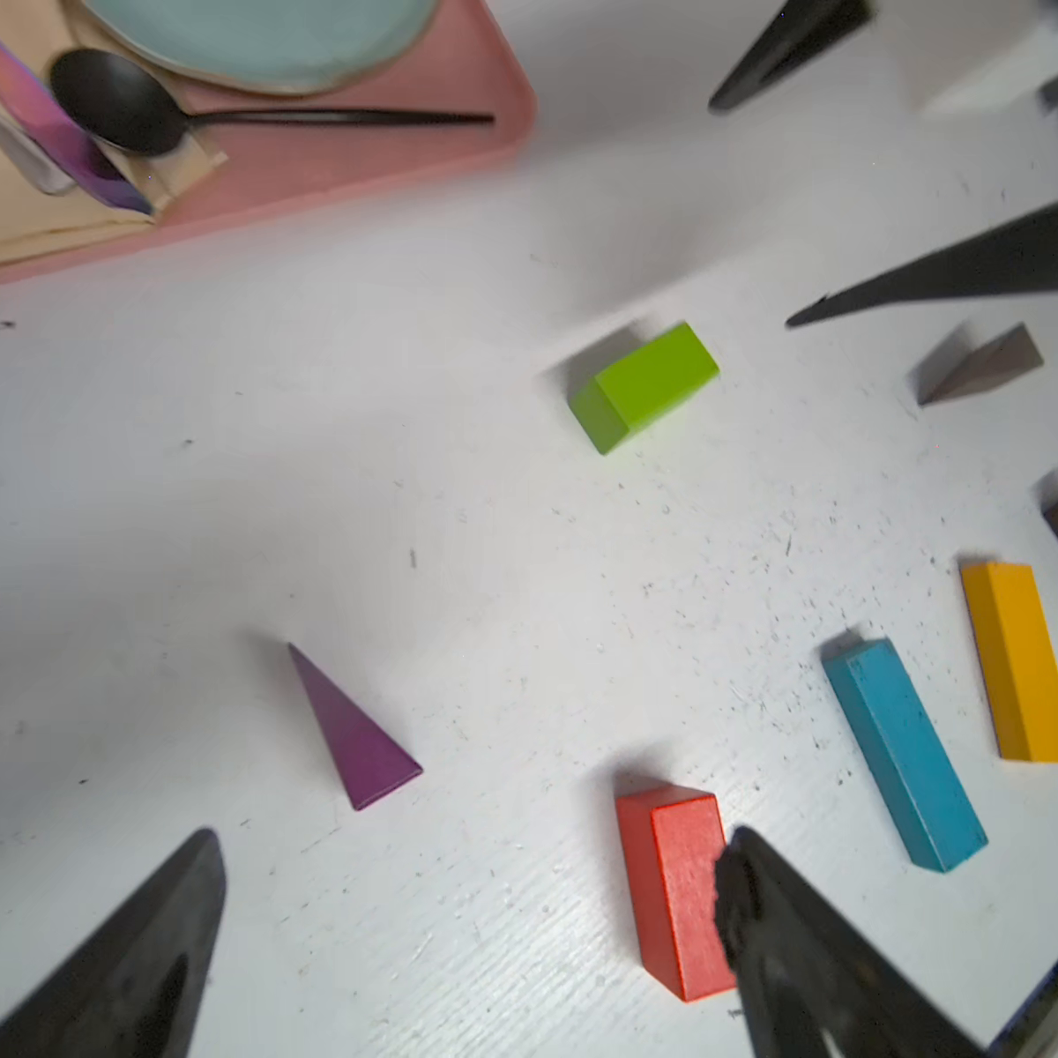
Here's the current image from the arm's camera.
How far does the green brick located at (641, 387) lie from the point of view of this shot?
a: 0.132 m b: 1.108 m c: 0.546 m d: 0.269 m
Answer: d
Tell me the distance from the viewpoint to the yellow bar located at (1017, 655).
a: 0.422 m b: 0.291 m
Answer: b
How far is the green brick located at (641, 387) to the yellow bar located at (1017, 655)?
a: 0.439 m b: 0.226 m
Answer: b
0.05 m wide hole, the yellow bar located at (1017, 655) pass or not
a: Yes b: No
Answer: a
the green brick located at (641, 387) how wide
a: 0.029 m b: 0.017 m
Answer: a
